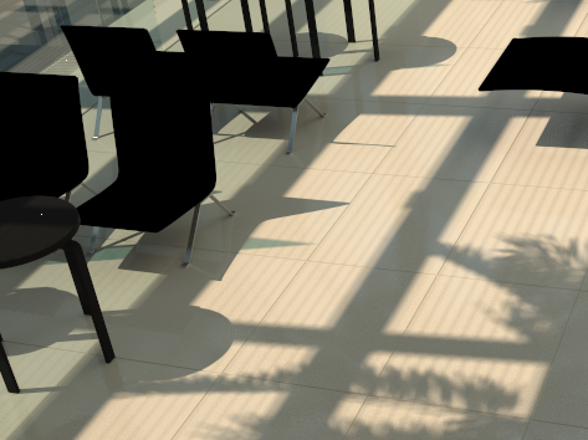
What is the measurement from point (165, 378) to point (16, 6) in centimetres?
365

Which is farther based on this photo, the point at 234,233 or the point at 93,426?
the point at 234,233

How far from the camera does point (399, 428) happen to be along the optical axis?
505 centimetres

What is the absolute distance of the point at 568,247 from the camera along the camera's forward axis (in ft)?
20.5

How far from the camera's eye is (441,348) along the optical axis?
5.55m

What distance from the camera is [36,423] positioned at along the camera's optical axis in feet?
18.0

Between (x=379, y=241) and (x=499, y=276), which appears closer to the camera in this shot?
(x=499, y=276)

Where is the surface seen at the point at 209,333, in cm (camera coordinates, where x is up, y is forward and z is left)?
(-63, 598, 46)

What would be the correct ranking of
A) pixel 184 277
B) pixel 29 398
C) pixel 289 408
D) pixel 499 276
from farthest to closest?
pixel 184 277 > pixel 499 276 > pixel 29 398 > pixel 289 408

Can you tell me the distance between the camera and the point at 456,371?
537 cm

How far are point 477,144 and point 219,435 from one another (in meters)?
3.27

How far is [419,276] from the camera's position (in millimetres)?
6192

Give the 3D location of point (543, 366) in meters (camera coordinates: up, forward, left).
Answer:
(-0.72, 5.30, -1.25)

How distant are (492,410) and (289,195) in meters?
2.65

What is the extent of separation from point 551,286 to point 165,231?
2535 mm

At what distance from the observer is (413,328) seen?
5.75 m

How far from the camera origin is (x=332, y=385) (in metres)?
5.41

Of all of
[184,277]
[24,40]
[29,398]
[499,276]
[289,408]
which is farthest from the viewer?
[24,40]

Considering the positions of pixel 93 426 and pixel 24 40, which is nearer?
pixel 93 426

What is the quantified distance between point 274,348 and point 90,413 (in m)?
1.00

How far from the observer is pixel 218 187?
7535mm

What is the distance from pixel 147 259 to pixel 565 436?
3010 mm

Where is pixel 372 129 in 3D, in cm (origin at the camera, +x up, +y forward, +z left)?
(64, 801, -57)
